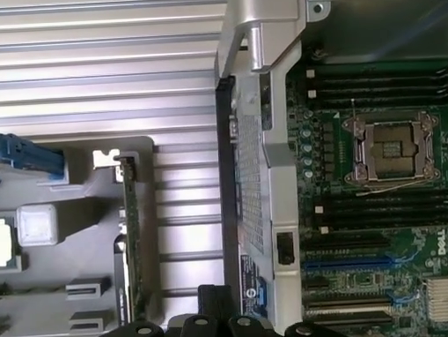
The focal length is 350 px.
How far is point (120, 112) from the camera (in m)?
0.379
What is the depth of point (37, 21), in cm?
37.8
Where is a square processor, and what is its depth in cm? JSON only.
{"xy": [392, 146], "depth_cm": 35.7}
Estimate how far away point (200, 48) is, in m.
0.377
